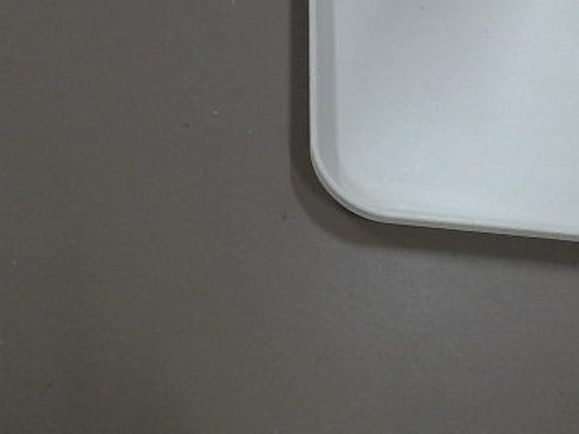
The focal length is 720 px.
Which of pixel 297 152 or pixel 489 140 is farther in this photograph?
pixel 489 140

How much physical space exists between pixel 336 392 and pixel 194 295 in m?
0.07

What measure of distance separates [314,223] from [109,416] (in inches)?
4.60

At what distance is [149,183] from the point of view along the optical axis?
0.30m

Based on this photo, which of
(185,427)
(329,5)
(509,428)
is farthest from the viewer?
(329,5)

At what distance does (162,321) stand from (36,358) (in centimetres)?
4.8

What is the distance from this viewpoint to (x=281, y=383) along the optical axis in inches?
10.87

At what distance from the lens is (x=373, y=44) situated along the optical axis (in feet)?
1.20

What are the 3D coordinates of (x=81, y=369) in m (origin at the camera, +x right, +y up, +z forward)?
(-0.077, -0.056, 0.263)

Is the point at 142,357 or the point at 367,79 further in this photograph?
the point at 367,79

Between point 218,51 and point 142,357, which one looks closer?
point 142,357

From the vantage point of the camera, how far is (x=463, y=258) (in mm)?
320

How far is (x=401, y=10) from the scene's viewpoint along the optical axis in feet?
1.25

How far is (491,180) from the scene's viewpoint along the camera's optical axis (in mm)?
341

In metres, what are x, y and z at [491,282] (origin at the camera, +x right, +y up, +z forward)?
(0.089, -0.029, 0.317)

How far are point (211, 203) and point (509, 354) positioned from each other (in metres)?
0.14

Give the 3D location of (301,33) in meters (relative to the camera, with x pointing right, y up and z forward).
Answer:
(0.006, 0.089, 0.360)

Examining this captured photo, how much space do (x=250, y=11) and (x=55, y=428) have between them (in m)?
0.21

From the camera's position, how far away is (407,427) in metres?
0.28

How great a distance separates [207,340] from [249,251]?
0.04 m

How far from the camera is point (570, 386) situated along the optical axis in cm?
30.2

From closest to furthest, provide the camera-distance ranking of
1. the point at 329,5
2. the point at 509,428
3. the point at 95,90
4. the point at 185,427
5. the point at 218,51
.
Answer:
the point at 185,427 → the point at 509,428 → the point at 95,90 → the point at 218,51 → the point at 329,5

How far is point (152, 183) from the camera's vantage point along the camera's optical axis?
0.30 meters
